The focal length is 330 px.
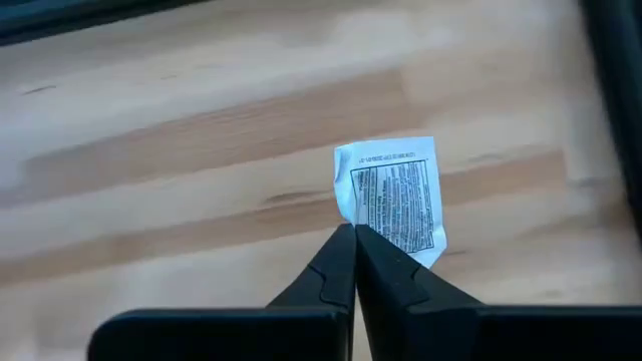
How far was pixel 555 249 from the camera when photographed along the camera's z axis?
0.172m

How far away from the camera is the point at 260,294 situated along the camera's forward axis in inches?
7.00

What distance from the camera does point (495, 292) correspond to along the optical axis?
0.172 meters

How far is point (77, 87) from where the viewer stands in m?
0.189

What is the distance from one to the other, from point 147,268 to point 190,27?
0.140 metres

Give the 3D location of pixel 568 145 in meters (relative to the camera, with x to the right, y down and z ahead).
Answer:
(0.131, -0.019, 0.175)

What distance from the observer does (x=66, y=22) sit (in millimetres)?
185

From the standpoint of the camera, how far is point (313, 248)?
178 mm

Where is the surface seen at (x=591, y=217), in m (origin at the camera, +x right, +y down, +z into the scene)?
(0.142, 0.020, 0.172)

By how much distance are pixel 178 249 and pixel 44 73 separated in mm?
132

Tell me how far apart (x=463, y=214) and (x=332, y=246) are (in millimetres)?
115

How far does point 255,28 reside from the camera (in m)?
0.185

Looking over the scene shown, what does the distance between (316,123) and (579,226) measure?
15.2cm

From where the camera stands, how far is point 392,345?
6.5cm

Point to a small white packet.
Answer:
[393, 196]
